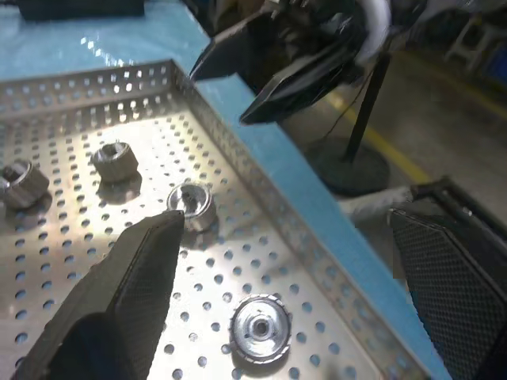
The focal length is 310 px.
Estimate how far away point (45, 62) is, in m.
0.43
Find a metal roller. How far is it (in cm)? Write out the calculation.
Position in the image: (115, 162)
Endpoints: (97, 171), (133, 153)
Size in the image = √((133 − 97)² + (171 − 153)²) = 40 px
Actual size ≈ 3.4 cm
Depth = focal length × actual size ÷ size in the image = 310 × 3.4 ÷ 40 = 26.4 cm
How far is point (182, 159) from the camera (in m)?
0.30
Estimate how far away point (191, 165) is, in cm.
29.4
